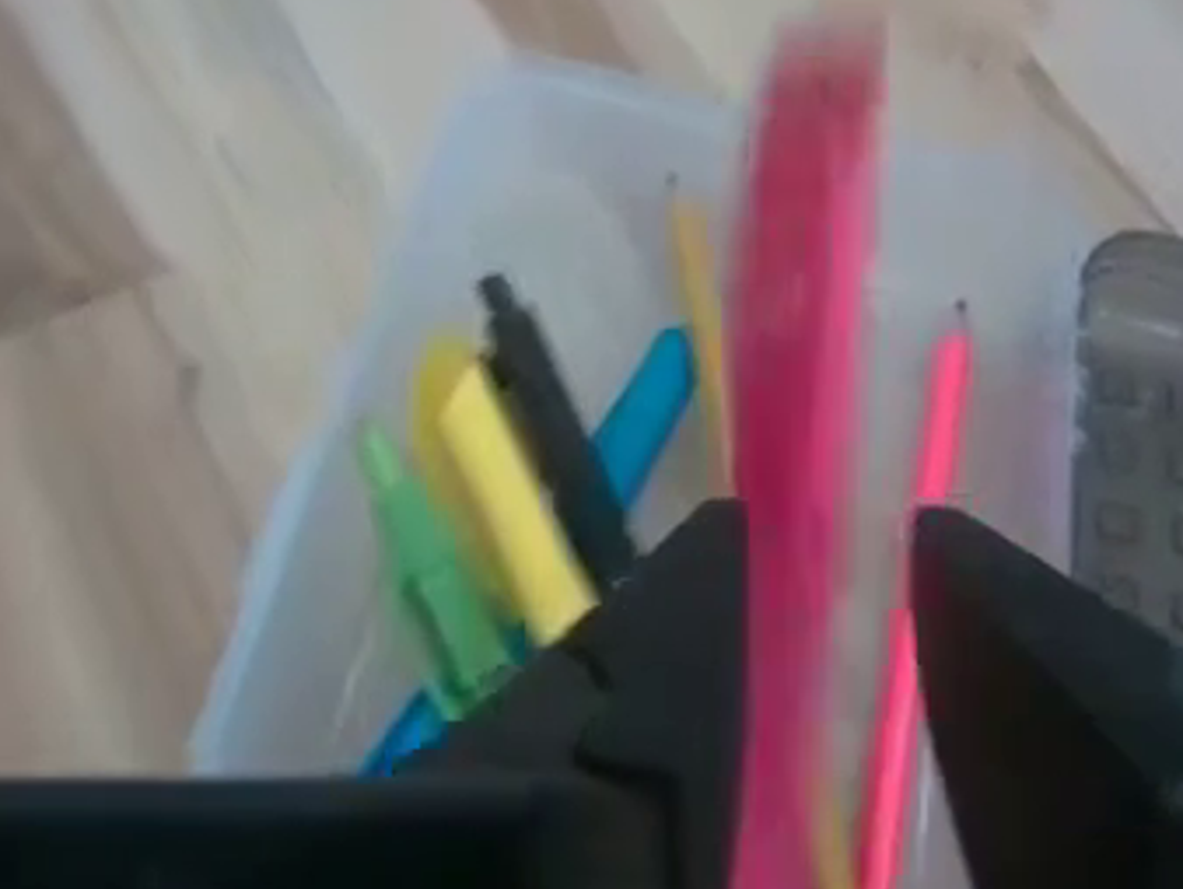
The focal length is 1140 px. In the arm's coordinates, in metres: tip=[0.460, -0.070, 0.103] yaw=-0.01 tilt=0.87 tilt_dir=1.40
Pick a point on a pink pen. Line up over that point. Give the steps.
Pink pen: at (887, 775)
Going straight down, the gripper lands at: (662, 740)
Error right in the image ≈ 0.040 m
Error up in the image ≈ -0.007 m
Image right, in the arm's axes = (cos(yaw), sin(yaw)) = (cos(-0.01), sin(-0.01)) = (1.000, -0.010)
Image up, in the arm's axes = (-sin(yaw), cos(yaw)) = (0.010, 1.000)
Move = error right · image right + error up · image up = 0.040 · (1.000, -0.010) + (-0.007) · (0.010, 1.000) = (0.040, -0.007) m
New position = tip + move = (0.460, -0.070) + (0.040, -0.007) = (0.500, -0.077) m
Distance to move = √(0.040² + (-0.007)²) = 0.041 m
Already lined up (within 0.02 m)? 0.041 ≥ 0.02, so no
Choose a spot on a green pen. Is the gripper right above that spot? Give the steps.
Green pen: at (467, 656)
Going straight down, the gripper lands at: (662, 740)
Error right in the image ≈ -0.036 m
Error up in the image ≈ 0.008 m
Image right, in the arm's axes = (cos(yaw), sin(yaw)) = (cos(-0.01), sin(-0.01)) = (1.000, -0.010)
Image up, in the arm's axes = (-sin(yaw), cos(yaw)) = (0.010, 1.000)
Move = error right · image right + error up · image up = -0.036 · (1.000, -0.010) + 0.008 · (0.010, 1.000) = (-0.036, 0.008) m
New position = tip + move = (0.460, -0.070) + (-0.036, 0.008) = (0.424, -0.062) m
Distance to move = √((-0.036)² + 0.008²) = 0.037 m
Lined up (within 0.02 m)? 0.037 ≥ 0.02, so no
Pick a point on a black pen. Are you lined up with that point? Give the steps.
Black pen: at (523, 365)
Going straight down, the gripper lands at: (662, 740)
Error right in the image ≈ -0.032 m
Error up in the image ≈ 0.061 m
Image right, in the arm's axes = (cos(yaw), sin(yaw)) = (cos(-0.01), sin(-0.01)) = (1.000, -0.010)
Image up, in the arm's axes = (-sin(yaw), cos(yaw)) = (0.010, 1.000)
Move = error right · image right + error up · image up = -0.032 · (1.000, -0.010) + 0.061 · (0.010, 1.000) = (-0.031, 0.061) m
New position = tip + move = (0.460, -0.070) + (-0.031, 0.061) = (0.429, -0.009) m
Distance to move = √((-0.031)² + 0.061²) = 0.068 m
Lined up (within 0.02 m)? 0.068 ≥ 0.02, so no
